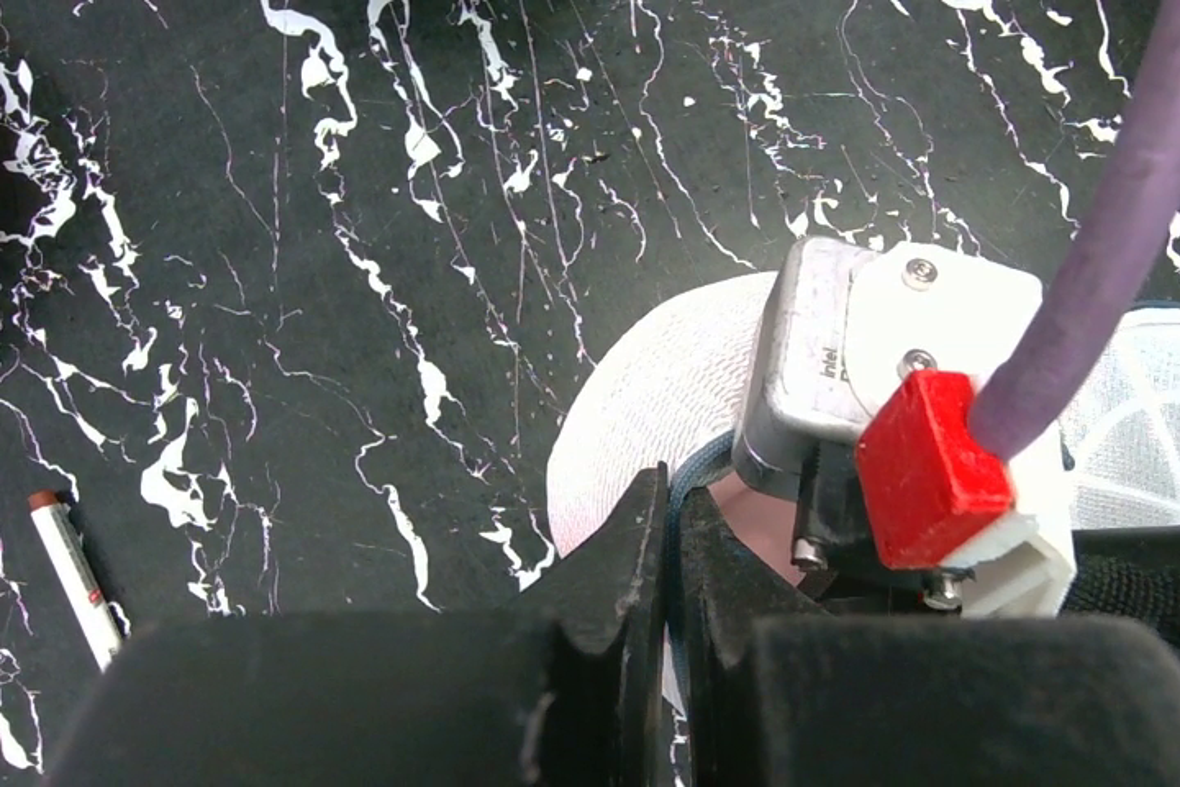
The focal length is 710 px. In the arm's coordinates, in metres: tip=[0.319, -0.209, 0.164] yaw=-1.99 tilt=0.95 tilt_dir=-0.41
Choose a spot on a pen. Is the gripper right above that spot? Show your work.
Pen: pixel (45, 509)
Where the gripper would land: (687, 471)
Gap right in the image ~ -0.277 m
Gap up in the image ~ -0.016 m
Image right, in the arm's axes = (cos(yaw), sin(yaw)) = (cos(-1.99), sin(-1.99)) = (-0.407, -0.913)
Image up, in the arm's axes = (-sin(yaw), cos(yaw)) = (0.913, -0.407)
Move = gap right * image right + gap up * image up = -0.277 * (-0.407, -0.913) + (-0.016) * (0.913, -0.407) = (0.098, 0.259) m
Goal = tip + move = (0.319, -0.209) + (0.098, 0.259) = (0.417, 0.050) m
Length of the move = sqrt(0.098**2 + 0.259**2) = 0.277 m
Lined up (within 0.02 m)? 0.277 >= 0.02, so no
